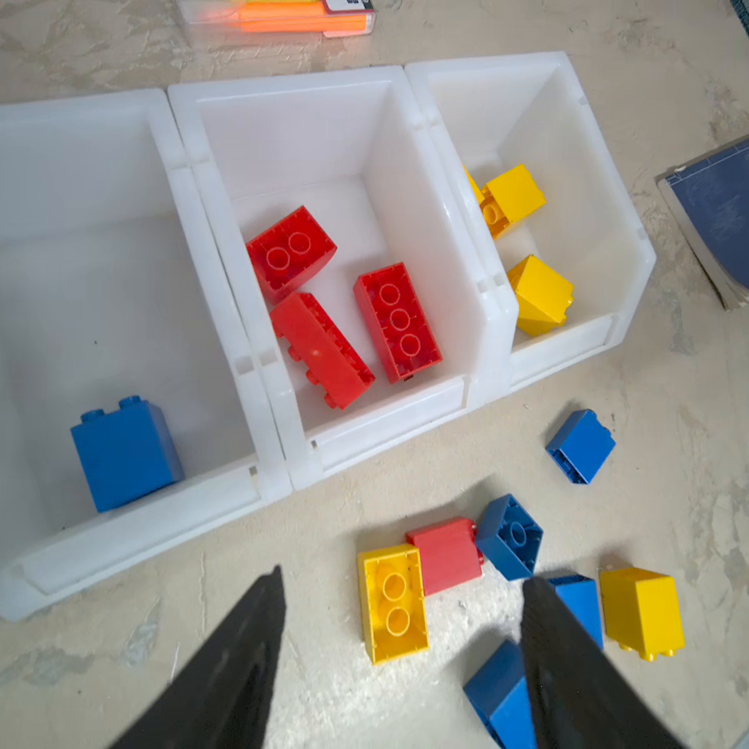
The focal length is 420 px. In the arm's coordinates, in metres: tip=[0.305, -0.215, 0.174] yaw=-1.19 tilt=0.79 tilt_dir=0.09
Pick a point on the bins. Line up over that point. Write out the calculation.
Bins: pixel (176, 123)
Where the gripper would land: (321, 538)
Gap right in the image ≈ -0.080 m
Gap up in the image ≈ 0.172 m
Image right, in the arm's axes = (cos(yaw), sin(yaw)) = (cos(-1.19), sin(-1.19)) = (0.372, -0.928)
Image up, in the arm's axes = (-sin(yaw), cos(yaw)) = (0.928, 0.372)
Move = gap right · image right + gap up · image up = -0.080 · (0.372, -0.928) + 0.172 · (0.928, 0.372) = (0.130, 0.138) m
Target = tip + move = (0.305, -0.215) + (0.130, 0.138) = (0.435, -0.077) m
Distance to move = √(0.130² + 0.138²) = 0.190 m
Lined up to begin with (within 0.02 m)? 0.190 ≥ 0.02, so no
